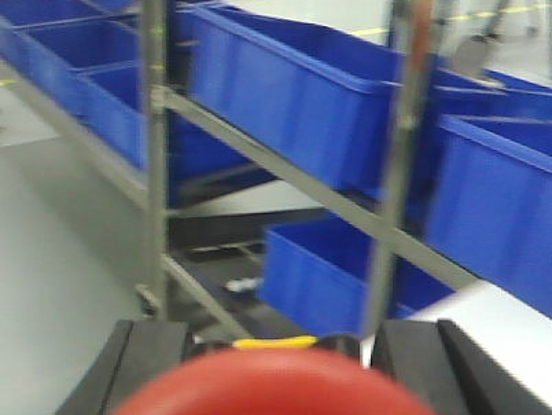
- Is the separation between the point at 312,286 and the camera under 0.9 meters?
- No
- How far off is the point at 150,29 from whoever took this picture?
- 1.38 meters
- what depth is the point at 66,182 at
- 2.48 meters
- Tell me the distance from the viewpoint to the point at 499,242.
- 0.82 meters
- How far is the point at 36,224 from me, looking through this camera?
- 2.21 meters
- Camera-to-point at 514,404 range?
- 0.09 meters
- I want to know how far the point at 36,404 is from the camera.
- 1.54 meters
